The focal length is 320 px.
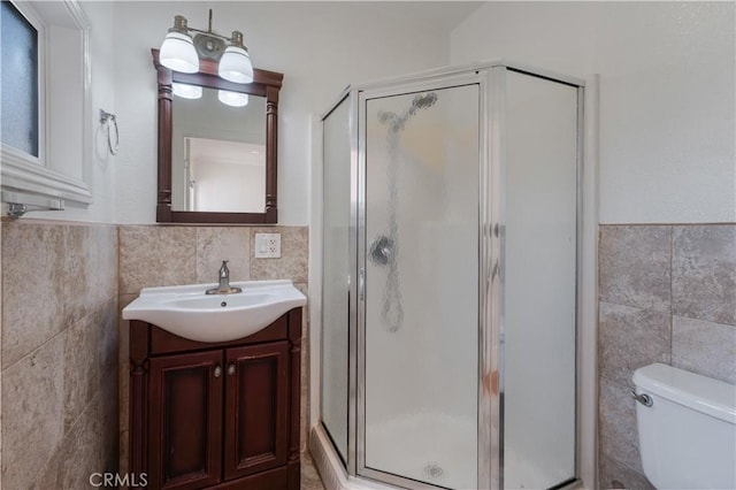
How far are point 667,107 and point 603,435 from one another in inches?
48.4

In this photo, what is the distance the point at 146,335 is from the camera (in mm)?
1153

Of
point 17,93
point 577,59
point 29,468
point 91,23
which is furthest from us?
point 577,59

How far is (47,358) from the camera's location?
0.84 meters

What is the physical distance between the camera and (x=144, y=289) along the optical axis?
1438mm

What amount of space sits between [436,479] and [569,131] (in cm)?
153

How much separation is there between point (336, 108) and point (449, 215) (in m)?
0.77

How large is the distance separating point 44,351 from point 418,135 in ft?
4.65

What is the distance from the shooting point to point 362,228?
4.68ft

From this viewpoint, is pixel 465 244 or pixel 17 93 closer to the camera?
pixel 17 93

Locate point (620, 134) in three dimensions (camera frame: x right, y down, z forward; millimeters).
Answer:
(957, -421, 1231)

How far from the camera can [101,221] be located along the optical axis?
1.25 meters

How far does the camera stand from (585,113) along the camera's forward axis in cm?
132

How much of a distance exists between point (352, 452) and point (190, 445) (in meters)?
0.64

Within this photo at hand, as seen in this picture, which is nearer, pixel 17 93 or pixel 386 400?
pixel 17 93

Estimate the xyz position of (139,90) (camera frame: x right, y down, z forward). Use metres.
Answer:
(-1.02, -0.69, 1.45)

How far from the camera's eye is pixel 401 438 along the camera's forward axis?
58.1 inches

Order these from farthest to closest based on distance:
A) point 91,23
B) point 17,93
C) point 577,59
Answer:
point 577,59, point 91,23, point 17,93

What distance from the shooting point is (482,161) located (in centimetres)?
124

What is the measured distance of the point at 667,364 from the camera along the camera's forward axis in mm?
1088

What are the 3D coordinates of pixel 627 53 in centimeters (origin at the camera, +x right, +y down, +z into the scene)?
(97, -71, 121)

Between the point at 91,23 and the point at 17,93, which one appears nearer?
the point at 17,93

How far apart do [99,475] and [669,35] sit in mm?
2595
